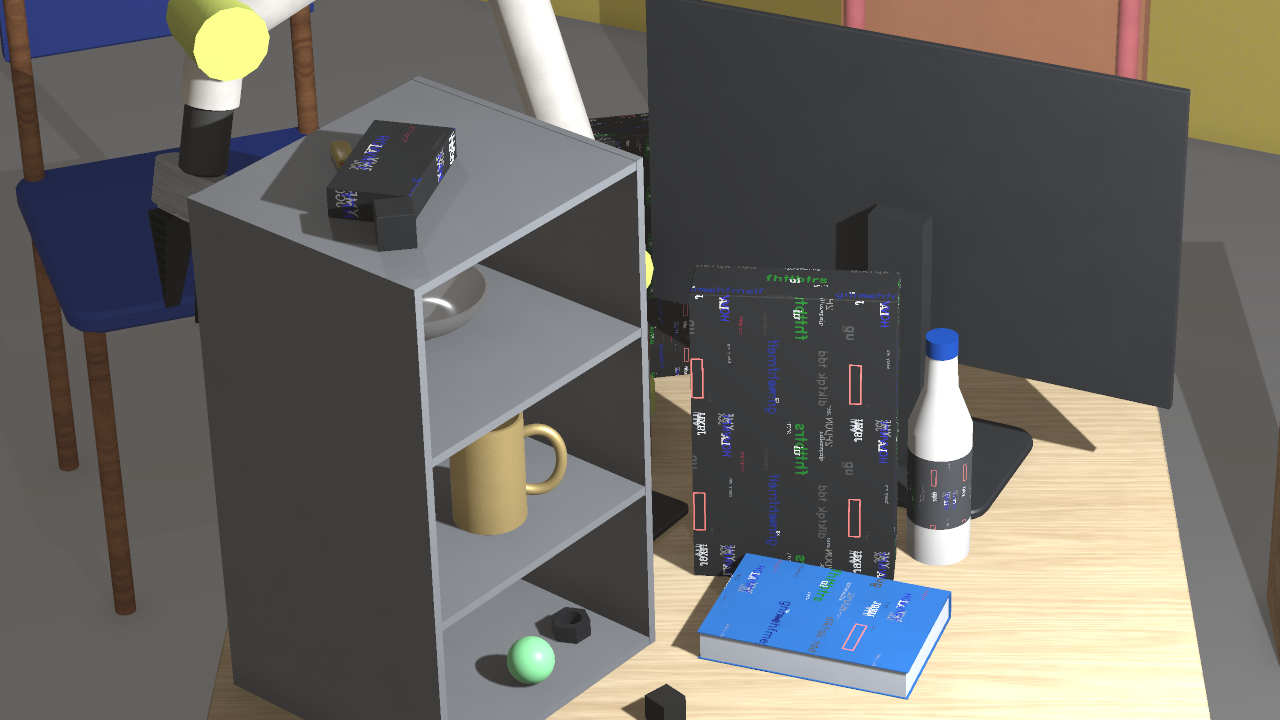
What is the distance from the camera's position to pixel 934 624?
133.21 inches

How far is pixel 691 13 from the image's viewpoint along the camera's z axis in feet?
11.56

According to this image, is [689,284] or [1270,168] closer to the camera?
[689,284]

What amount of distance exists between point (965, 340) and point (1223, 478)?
1.70 m

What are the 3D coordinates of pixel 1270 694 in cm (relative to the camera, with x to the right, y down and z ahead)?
(79.7, 42.3, 474.0)

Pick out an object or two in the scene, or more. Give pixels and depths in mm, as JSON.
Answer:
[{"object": "ball", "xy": [530, 660], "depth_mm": 3317}, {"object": "box", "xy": [794, 417], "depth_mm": 3400}]

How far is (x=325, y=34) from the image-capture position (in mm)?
6460

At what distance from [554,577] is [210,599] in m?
1.61

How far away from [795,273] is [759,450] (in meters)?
0.17

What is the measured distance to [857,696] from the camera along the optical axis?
3330mm

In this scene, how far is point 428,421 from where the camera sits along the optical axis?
9.976 ft

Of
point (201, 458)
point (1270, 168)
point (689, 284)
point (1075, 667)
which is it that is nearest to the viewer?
point (1075, 667)

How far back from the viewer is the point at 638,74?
20.662ft

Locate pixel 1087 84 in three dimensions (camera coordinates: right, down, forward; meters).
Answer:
(0.403, -0.248, 3.374)

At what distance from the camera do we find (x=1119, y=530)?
3.55 m

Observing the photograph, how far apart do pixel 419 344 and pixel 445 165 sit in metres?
0.20

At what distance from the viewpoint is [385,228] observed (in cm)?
301.8

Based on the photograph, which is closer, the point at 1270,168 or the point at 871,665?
the point at 871,665
